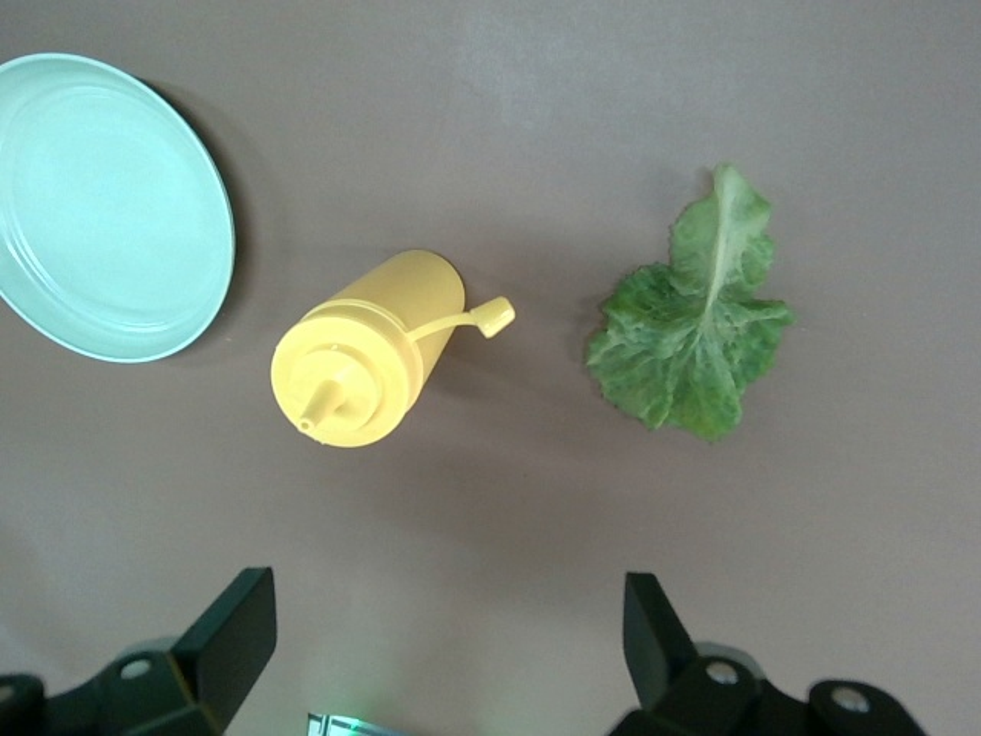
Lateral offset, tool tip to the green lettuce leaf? 13.4 centimeters right.
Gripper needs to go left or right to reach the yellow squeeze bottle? Left.
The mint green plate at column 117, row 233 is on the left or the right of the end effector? Left.
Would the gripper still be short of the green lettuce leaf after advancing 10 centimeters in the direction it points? Yes.
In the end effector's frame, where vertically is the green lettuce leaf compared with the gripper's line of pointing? 5.5 centimeters up.
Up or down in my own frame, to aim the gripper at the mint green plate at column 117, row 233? Up.
